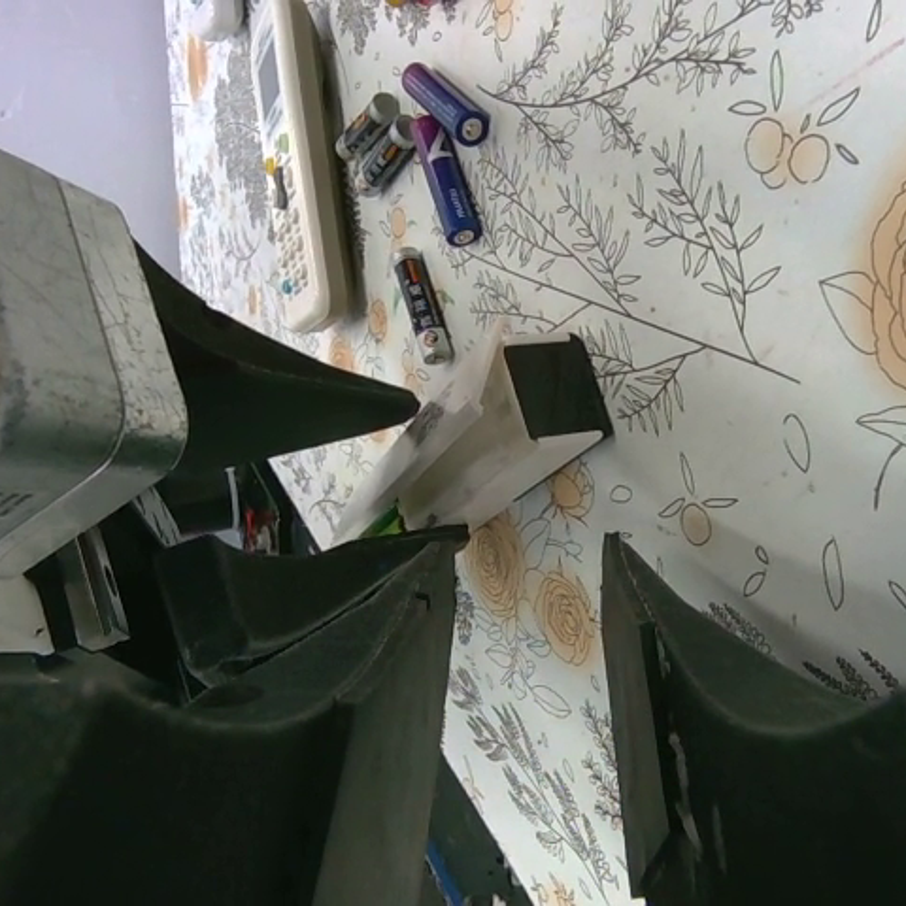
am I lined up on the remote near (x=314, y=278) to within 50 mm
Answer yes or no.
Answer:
No
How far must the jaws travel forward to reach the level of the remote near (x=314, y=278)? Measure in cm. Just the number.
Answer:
16.5
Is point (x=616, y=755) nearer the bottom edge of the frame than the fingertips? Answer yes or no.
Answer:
Yes
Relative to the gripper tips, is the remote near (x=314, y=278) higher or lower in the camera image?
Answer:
Higher
